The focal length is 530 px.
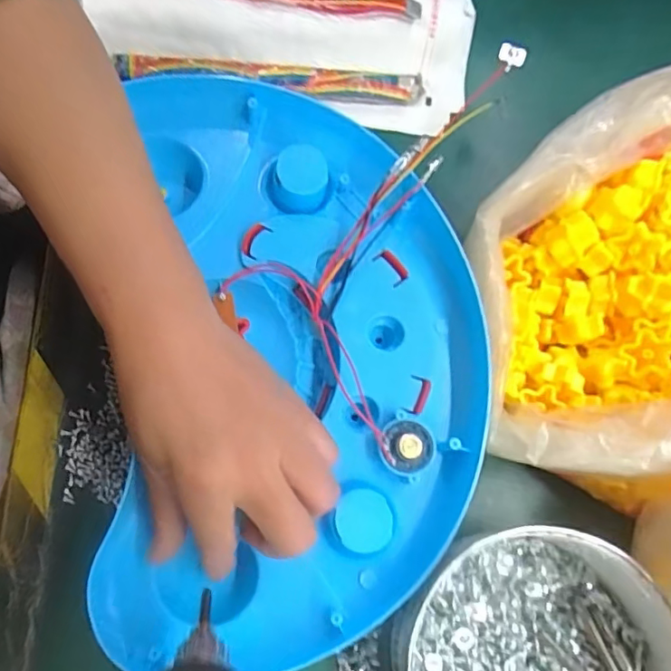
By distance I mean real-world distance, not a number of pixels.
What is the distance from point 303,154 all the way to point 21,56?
159 mm

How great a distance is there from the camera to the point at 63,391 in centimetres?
31.4

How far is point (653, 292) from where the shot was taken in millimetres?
319

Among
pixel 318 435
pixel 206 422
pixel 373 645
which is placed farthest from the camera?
pixel 373 645

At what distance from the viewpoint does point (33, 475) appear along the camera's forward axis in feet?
0.97

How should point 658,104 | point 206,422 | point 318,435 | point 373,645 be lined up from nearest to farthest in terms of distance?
point 206,422 < point 318,435 < point 373,645 < point 658,104

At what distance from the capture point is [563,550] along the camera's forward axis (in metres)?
0.31

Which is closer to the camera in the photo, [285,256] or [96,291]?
[96,291]

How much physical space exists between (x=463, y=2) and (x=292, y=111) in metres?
0.16

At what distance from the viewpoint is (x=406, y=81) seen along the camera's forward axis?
1.294ft

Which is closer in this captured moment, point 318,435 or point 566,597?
point 318,435

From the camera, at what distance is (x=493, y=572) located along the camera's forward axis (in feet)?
1.00

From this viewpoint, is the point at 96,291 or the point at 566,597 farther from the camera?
the point at 566,597

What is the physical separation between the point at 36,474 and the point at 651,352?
0.36 m

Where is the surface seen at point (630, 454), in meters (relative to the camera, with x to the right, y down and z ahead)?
(0.142, 0.060, 0.276)

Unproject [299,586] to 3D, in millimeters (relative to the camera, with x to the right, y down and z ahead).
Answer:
(-20, 136, 274)

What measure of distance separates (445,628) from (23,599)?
0.24 meters

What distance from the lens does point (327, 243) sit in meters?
0.33

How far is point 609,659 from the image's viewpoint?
286 mm

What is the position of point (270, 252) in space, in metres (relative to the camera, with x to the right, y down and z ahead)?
(-0.040, -0.048, 0.320)

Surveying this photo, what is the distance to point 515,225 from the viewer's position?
0.34 metres

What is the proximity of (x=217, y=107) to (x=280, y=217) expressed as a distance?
0.258ft

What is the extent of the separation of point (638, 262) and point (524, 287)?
58 mm
